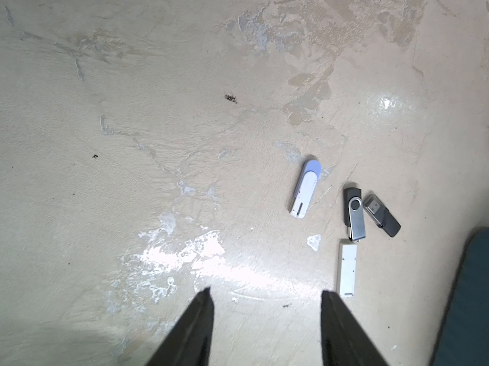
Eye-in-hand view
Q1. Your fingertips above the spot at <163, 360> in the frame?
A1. yes

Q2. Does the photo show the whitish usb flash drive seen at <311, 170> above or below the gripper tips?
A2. above

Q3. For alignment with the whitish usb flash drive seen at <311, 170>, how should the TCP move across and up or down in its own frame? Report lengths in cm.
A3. right: 4.0, then down: 3.3

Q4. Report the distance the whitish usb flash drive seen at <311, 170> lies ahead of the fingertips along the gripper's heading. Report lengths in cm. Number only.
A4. 16.8

